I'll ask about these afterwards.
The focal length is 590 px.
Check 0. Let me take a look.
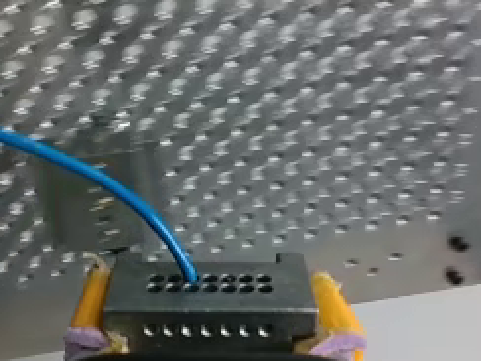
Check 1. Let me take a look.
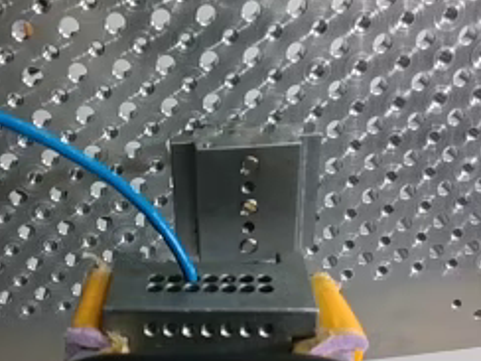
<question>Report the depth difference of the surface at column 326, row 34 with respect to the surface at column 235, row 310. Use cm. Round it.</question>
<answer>16 cm.</answer>
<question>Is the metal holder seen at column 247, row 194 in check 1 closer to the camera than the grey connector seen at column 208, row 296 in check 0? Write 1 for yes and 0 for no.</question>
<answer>0</answer>
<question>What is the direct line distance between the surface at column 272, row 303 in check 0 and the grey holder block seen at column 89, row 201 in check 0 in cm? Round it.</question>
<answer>11 cm.</answer>
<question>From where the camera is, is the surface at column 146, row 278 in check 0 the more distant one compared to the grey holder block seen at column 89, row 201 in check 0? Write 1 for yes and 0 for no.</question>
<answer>0</answer>
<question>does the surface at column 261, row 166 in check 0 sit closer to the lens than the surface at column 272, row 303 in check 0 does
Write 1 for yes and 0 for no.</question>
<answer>0</answer>
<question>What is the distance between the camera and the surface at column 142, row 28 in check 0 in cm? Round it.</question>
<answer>29 cm.</answer>
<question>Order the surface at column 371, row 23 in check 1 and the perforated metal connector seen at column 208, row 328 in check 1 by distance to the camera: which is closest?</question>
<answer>The perforated metal connector seen at column 208, row 328 in check 1.</answer>
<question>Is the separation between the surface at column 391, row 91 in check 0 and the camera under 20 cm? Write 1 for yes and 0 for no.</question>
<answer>0</answer>
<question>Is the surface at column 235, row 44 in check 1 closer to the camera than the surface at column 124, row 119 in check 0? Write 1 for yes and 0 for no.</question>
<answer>1</answer>
